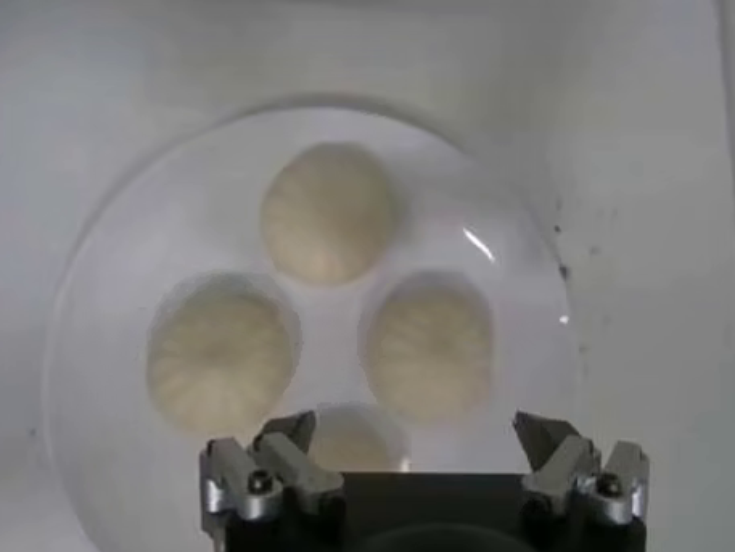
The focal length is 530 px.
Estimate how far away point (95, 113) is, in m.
0.315
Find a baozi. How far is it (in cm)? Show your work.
Location: (332, 213)
Opposite edges: (266, 246), (391, 184)
Size in the image = √((391 − 266)² + (246 − 184)²) = 140 px
Actual size ≈ 8.5 cm
Distance from the camera = focal length × actual size / size in the image = 530 × 8.5 / 140 = 32.2 cm
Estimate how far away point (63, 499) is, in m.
0.297
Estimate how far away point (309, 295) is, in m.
0.320
